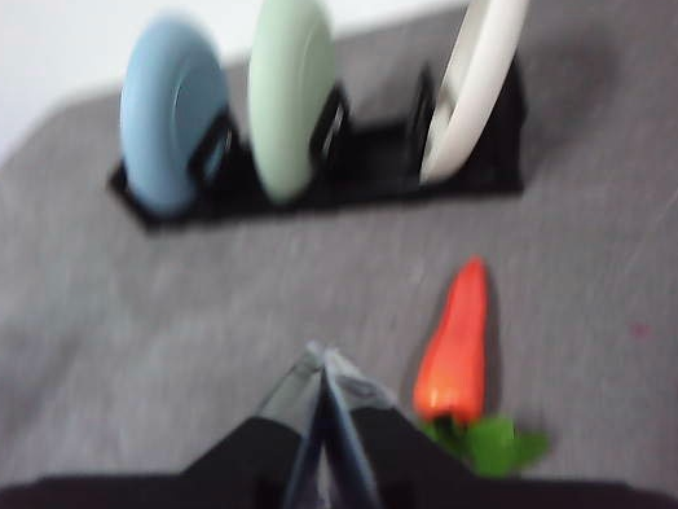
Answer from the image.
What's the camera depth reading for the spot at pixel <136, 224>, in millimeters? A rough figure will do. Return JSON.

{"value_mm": 660}

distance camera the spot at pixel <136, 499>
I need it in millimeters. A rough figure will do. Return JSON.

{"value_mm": 55}

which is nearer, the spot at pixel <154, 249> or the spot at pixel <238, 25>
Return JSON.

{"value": "spot at pixel <154, 249>"}

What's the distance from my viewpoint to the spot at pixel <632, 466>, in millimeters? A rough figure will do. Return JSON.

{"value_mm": 315}

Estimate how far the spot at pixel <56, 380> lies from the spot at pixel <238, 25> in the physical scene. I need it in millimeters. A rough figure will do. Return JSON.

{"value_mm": 569}

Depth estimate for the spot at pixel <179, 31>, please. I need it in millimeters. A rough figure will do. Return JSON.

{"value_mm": 502}

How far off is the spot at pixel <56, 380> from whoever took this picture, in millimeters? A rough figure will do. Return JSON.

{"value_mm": 525}

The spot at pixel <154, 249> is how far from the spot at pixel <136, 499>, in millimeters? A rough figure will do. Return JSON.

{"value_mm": 584}

